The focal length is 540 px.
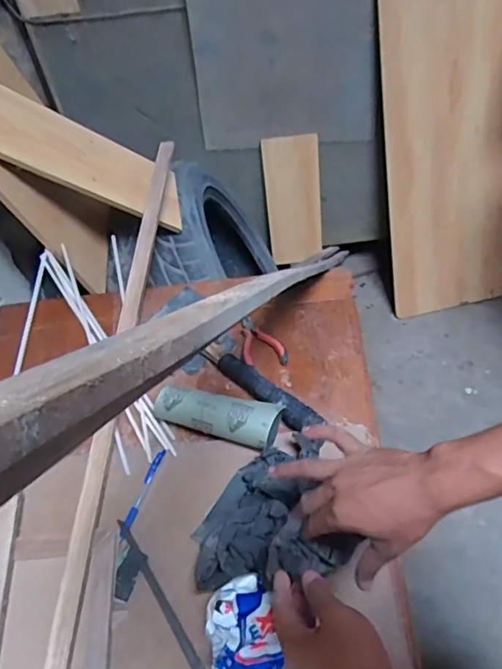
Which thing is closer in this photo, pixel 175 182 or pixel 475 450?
pixel 475 450

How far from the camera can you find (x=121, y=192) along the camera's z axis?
3.561ft

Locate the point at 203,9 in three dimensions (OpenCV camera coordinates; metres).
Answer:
(-0.102, -0.730, 1.340)

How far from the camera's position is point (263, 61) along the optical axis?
1414 millimetres

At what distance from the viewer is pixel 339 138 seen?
154.3 centimetres

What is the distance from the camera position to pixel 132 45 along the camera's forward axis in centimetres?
141.1

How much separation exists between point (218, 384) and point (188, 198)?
21.41 inches

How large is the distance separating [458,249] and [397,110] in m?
0.445

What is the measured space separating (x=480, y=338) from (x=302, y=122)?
0.832 m

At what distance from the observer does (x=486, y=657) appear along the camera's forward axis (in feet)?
3.760

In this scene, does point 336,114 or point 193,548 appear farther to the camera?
point 336,114

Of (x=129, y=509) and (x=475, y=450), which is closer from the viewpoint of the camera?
(x=475, y=450)

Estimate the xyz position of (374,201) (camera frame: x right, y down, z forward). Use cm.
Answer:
(37.7, -39.4, 167.3)

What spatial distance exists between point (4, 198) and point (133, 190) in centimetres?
24.1

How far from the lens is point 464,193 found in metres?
1.569

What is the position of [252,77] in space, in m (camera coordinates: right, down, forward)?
(0.008, -0.635, 1.445)

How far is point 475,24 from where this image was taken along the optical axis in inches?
53.08

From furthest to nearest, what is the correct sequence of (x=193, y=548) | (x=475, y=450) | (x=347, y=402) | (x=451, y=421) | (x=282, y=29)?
1. (x=451, y=421)
2. (x=282, y=29)
3. (x=347, y=402)
4. (x=193, y=548)
5. (x=475, y=450)

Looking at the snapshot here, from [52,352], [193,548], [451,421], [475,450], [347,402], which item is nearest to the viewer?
[475,450]

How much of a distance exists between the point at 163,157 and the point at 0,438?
1083 millimetres

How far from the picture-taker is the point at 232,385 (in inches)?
32.20

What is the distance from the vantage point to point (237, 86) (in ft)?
4.795

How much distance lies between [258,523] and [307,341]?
12.64 inches
